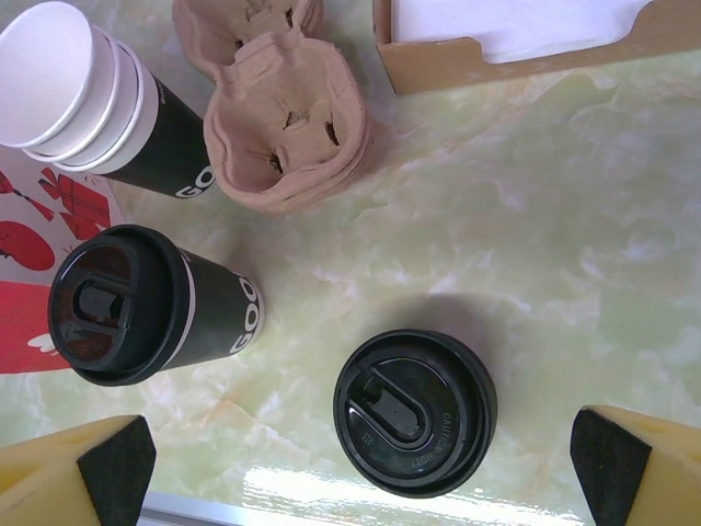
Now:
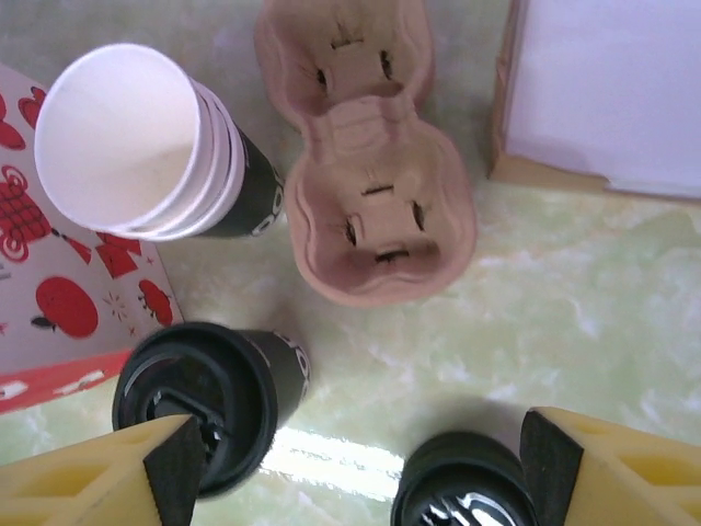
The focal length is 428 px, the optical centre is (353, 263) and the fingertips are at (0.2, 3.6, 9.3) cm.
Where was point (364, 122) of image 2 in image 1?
[260, 51]
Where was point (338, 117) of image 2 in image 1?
[241, 55]
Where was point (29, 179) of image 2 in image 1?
out of view
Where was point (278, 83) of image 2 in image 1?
[193, 44]
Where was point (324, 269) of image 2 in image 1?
[243, 183]
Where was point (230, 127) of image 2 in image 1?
[138, 65]
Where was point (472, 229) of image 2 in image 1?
[360, 114]
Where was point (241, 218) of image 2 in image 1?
[176, 166]
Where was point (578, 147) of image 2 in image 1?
[463, 36]
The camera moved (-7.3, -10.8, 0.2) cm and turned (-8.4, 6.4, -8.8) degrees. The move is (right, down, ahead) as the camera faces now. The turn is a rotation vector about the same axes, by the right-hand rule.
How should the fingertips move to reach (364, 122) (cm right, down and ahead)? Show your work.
Match in image 1: (260, 51)
Lens distortion: small
Corrected for the turn = (260, 51) rotated by (8.4, -6.4, 8.8) degrees = (241, -59)
Disparity in y = -59 − 122 = -181 px
Pixels from centre = -59 − 263 = -322 px
Depth = (focal length × move down − pixels from centre × move ahead) / disparity = (428 × (-10.8) − (-322) × 0.2) / (-181) = (-4622.4 − (-64.4)) / (-181) = -4558 / (-181) = 25.2 cm
Right of the camera = (x − centre x) × depth / focal length = (364 − 353) × 25.2 / 428 = 0.6 cm
Down from the camera = (y − centre y) × depth / focal length = (122 − 263) × 25.2 / 428 = -8.3 cm
Offset = (right, down, depth) − fingertips = (0.6, -8.3, 25.2) − (0.2, 3.6, 9.3) = (0.4, -11.9, 15.9) cm
Is that point where the fingertips would close? no
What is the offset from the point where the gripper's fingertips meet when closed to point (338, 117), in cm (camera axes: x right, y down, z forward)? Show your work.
Match in image 1: (241, 55)
Lens distortion: small
Corrected for the turn = (241, 55) rotated by (8.4, -6.4, 8.8) degrees = (218, -59)
Disparity in y = -59 − 117 = -176 px
Pixels from centre = -59 − 263 = -322 px
Depth = (focal length × move down − pixels from centre × move ahead) / disparity = (428 × (-10.8) − (-322) × 0.2) / (-176) = (-4622.4 − (-64.4)) / (-176) = -4558 / (-176) = 25.9 cm
Right of the camera = (x − centre x) × depth / focal length = (338 − 353) × 25.9 / 428 = -0.9 cm
Down from the camera = (y − centre y) × depth / focal length = (117 − 263) × 25.9 / 428 = -8.8 cm
Offset = (right, down, depth) − fingertips = (-0.9, -8.8, 25.9) − (0.2, 3.6, 9.3) = (-1.1, -12.4, 16.6) cm
Is that point where the fingertips would close? no
